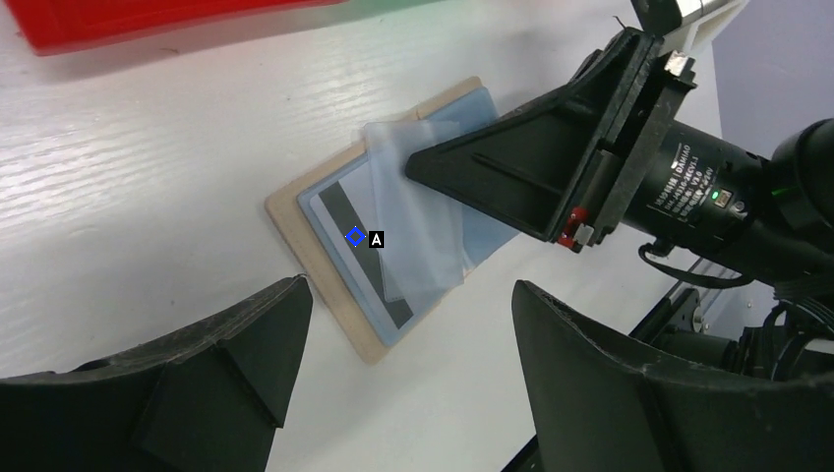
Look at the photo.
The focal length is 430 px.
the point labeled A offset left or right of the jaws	31 mm to the left
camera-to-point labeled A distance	221 mm
